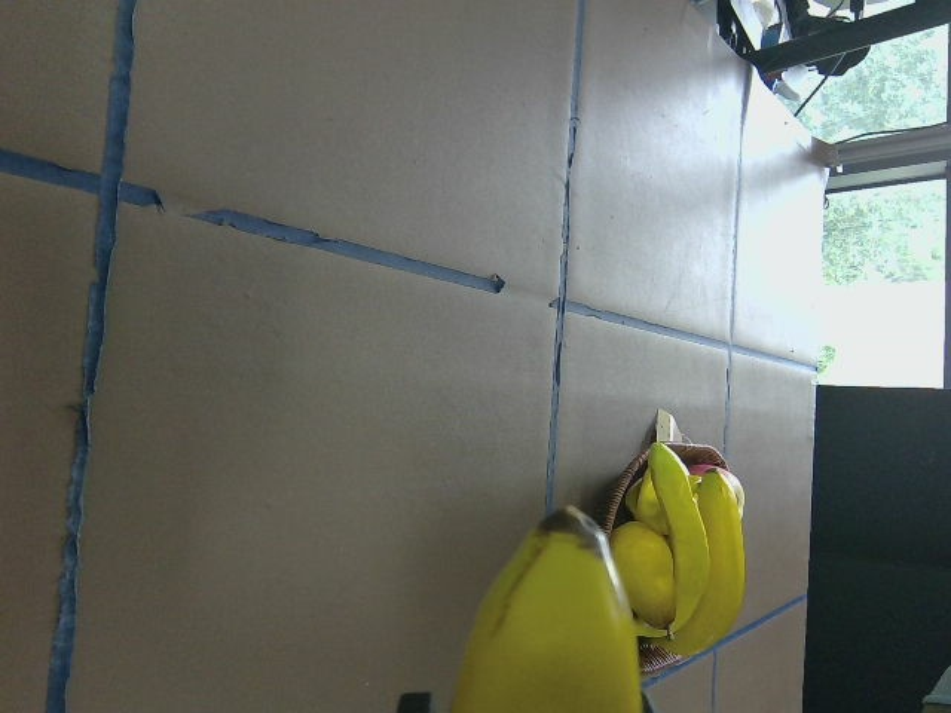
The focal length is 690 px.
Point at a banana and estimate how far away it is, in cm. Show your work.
Location: (553, 645)
Edge pixels: (479, 610), (629, 610)
Size in the image = 629 - 479 = 150 px
Real size ~ 3.3 cm
Depth = focal length * real size / size in the image = 690 * 3.3 / 150 = 15.2 cm
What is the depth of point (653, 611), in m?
0.63
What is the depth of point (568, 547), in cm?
15.3
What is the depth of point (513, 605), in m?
0.15
